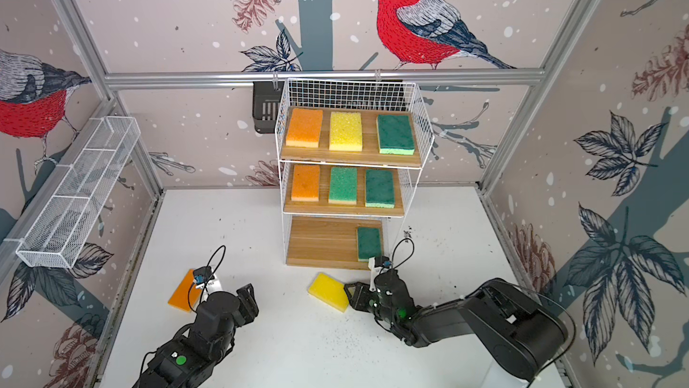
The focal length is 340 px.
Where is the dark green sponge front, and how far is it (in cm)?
(379, 184), 86.1 cm
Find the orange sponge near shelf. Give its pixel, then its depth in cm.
(305, 185), 87.3 cm
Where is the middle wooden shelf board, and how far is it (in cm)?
(323, 206), 85.8 cm
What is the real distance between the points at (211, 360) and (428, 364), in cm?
54.8
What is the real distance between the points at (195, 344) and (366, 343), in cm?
46.6
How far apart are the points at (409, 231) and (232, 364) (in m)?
0.661
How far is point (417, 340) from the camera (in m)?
0.709
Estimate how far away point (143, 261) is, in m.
1.048
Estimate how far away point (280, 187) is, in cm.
78.2
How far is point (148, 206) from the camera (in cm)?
125.0
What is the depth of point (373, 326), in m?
0.906
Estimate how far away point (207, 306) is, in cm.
57.9
